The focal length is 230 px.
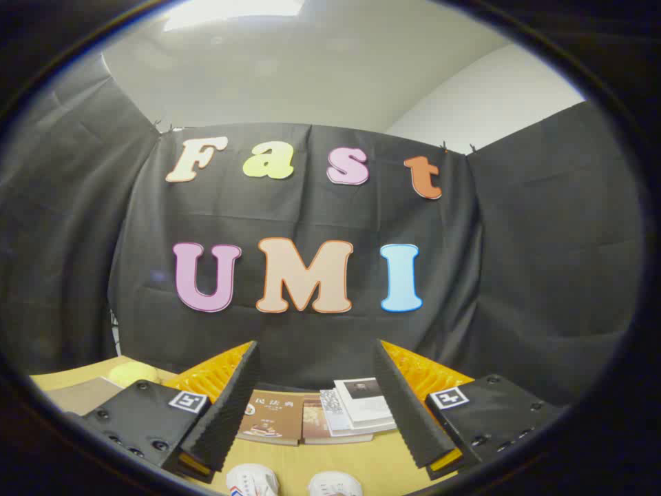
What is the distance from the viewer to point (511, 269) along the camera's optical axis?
727 mm

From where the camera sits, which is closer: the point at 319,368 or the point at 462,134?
the point at 319,368

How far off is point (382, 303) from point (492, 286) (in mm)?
531

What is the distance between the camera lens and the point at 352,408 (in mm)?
391

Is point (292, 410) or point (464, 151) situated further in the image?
point (464, 151)

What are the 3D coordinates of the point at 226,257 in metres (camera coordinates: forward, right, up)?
(0.832, -0.414, -0.040)

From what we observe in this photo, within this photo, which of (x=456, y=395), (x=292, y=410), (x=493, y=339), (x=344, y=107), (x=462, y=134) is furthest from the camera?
(x=344, y=107)

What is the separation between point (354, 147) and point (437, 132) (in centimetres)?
82.6

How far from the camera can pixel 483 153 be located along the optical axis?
92.1cm

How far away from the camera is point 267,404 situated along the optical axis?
471 millimetres

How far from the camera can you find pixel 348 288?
84.1cm

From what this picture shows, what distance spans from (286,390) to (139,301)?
76.6 centimetres

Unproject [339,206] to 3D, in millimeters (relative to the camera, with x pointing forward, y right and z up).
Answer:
(925, 39, 199)

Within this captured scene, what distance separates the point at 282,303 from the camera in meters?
0.81

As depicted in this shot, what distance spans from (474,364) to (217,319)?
114.2 centimetres

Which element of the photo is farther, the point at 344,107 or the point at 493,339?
the point at 344,107

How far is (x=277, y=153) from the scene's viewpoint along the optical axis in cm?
96.8

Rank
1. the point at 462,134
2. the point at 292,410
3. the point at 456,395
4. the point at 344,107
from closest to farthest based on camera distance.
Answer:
the point at 456,395 → the point at 292,410 → the point at 462,134 → the point at 344,107

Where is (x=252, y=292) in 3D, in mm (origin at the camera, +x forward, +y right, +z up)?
(810, -297, -193)

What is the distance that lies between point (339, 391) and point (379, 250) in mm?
609

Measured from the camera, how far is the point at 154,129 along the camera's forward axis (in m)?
0.85

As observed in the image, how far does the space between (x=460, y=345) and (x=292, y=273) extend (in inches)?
32.67

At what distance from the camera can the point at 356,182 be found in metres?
0.96
